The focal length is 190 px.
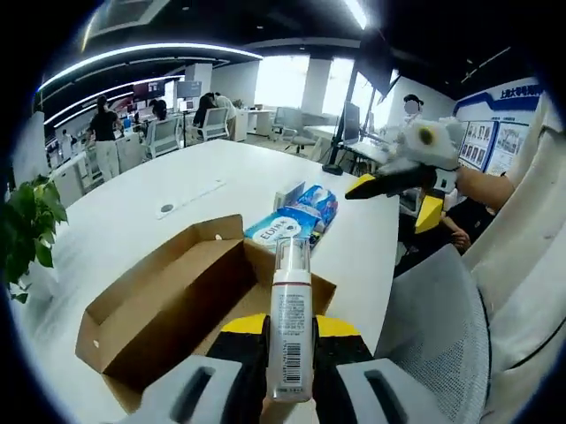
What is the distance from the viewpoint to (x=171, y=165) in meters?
0.692

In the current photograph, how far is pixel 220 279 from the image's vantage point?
9.90 inches

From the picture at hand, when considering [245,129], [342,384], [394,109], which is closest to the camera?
[342,384]

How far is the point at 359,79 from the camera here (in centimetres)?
71.9

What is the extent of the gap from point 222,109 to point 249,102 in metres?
2.475

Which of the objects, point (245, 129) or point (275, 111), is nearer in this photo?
point (245, 129)

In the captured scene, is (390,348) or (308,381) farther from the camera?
(390,348)

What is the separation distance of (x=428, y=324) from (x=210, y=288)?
1.177ft

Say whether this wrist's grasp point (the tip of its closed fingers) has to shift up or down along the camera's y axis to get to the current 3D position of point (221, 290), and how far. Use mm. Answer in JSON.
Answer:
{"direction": "down", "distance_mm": 39}

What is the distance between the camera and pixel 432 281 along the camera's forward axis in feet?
0.884

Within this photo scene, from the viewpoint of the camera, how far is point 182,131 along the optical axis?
2577 millimetres

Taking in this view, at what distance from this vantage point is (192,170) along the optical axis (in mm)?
655

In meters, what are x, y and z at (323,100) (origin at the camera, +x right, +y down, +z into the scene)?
(0.744, -3.102, 3.589)

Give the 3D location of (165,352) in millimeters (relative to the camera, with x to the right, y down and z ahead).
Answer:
(-171, 165, 170)

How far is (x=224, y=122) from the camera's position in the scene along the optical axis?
2452mm

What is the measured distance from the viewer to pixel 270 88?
382.8 cm

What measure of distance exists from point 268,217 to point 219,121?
2.773 meters

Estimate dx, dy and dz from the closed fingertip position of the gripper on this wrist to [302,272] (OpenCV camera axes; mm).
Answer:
(10, -22, 2)

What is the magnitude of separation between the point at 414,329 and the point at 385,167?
28.0 cm

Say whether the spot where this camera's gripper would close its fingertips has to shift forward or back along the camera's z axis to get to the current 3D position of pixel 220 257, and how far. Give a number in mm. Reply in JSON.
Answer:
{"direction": "forward", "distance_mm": 118}

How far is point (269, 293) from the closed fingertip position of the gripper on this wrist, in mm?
193

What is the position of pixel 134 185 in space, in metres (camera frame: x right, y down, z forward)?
(-0.634, -0.186, 0.537)

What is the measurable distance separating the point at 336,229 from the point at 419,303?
0.918ft

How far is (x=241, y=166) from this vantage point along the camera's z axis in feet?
2.377

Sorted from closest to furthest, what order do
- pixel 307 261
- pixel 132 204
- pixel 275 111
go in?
pixel 307 261
pixel 132 204
pixel 275 111

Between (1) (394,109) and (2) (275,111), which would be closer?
(1) (394,109)

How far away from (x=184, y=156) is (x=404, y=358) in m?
1.107
